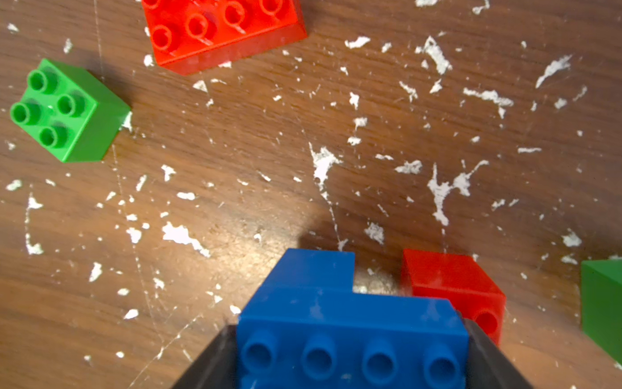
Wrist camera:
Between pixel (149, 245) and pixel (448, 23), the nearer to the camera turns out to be pixel (448, 23).
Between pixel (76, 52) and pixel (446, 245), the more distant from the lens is pixel (76, 52).
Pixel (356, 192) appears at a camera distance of 14 centimeters.
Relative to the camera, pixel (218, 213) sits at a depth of 16 centimeters.
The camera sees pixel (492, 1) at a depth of 12 centimeters.
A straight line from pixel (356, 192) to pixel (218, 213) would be 7 centimeters long.
